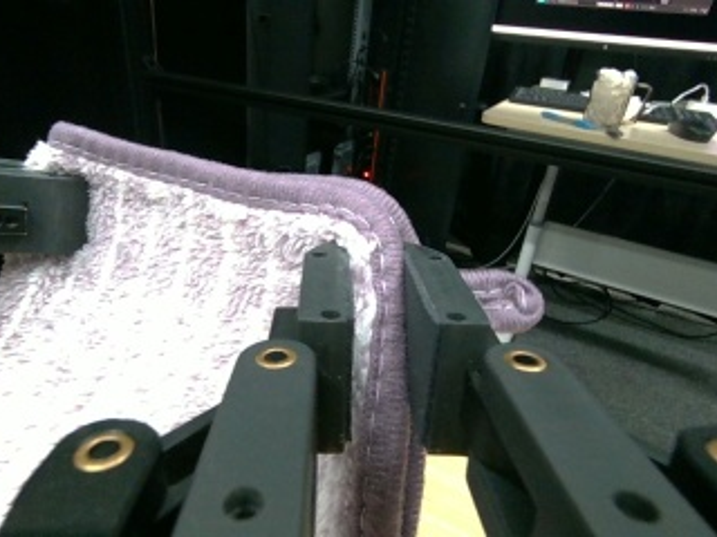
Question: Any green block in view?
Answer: no

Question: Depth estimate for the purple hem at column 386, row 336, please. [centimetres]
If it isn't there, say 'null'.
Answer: Close to 9.7 cm.

